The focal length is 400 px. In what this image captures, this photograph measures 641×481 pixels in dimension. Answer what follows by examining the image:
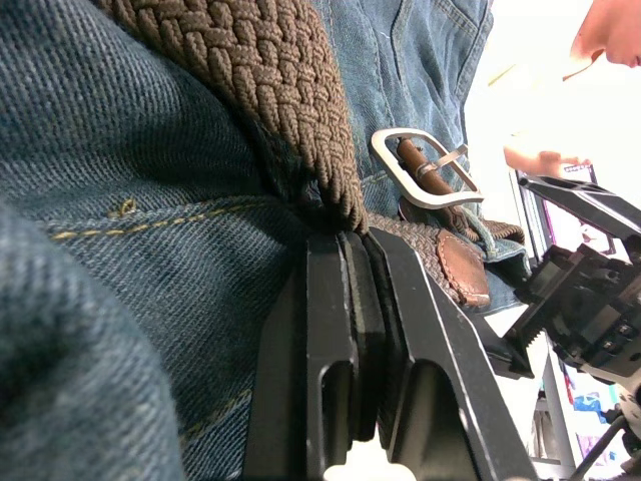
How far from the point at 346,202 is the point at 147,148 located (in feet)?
0.137

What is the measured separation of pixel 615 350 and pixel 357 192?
154 mm

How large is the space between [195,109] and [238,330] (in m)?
0.045

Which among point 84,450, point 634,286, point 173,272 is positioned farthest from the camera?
point 634,286

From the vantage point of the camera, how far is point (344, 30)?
0.143 m

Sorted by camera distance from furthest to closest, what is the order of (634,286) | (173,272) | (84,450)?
1. (634,286)
2. (173,272)
3. (84,450)

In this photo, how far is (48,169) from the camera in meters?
0.064

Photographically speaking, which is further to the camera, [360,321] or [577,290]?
[577,290]

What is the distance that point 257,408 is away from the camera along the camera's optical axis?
0.180 feet

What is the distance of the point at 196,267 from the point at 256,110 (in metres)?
0.033

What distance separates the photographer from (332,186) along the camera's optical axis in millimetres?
86

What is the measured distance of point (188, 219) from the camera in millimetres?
80

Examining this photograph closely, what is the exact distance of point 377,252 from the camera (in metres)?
0.080

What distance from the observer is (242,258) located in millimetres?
86

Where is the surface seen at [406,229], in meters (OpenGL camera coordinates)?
(0.028, 0.002, -0.129)

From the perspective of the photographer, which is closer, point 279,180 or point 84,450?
point 84,450

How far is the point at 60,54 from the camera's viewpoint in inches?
2.28

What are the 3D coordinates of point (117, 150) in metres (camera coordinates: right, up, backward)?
(-0.036, 0.015, -0.070)

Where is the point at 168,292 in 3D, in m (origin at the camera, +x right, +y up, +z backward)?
(-0.028, -0.010, -0.075)

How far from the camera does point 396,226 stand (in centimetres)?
12.5

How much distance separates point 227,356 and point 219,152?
1.67 inches

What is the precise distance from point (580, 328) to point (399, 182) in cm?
11.0

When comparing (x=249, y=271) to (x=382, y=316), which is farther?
(x=249, y=271)
